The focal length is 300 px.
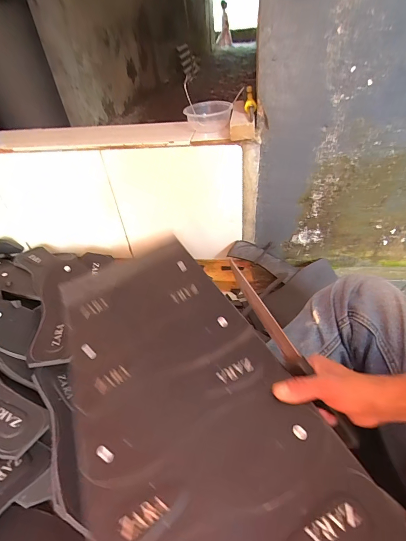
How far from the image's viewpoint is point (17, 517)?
381mm

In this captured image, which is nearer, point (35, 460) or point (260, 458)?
point (260, 458)

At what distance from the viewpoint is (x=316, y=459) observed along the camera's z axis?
0.991 ft

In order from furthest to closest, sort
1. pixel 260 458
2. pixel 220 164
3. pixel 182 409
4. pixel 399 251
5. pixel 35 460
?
pixel 399 251 > pixel 220 164 > pixel 35 460 > pixel 182 409 > pixel 260 458

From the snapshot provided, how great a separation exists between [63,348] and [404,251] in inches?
30.18

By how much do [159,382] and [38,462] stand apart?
21.5 centimetres

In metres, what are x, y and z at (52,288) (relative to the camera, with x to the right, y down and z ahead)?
(-0.301, 0.037, 0.606)

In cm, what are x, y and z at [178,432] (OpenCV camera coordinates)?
(-2.8, 18.7, 34.9)

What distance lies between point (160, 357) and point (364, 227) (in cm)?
55.3

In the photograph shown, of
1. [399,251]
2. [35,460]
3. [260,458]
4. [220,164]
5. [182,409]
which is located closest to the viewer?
[260,458]

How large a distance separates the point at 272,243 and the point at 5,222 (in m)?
0.708

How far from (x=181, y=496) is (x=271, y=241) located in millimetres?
574

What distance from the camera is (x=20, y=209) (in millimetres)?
782

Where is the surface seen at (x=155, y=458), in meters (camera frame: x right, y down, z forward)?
(-0.052, 0.207, 0.335)

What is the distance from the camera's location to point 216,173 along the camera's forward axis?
0.641m

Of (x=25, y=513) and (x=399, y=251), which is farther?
(x=399, y=251)

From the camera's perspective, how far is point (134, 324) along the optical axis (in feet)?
1.615

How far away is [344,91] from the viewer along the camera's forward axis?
0.532 m

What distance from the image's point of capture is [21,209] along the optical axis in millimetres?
781

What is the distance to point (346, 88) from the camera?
52.8 cm

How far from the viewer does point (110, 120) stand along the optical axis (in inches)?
77.51

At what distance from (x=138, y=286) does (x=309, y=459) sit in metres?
0.386
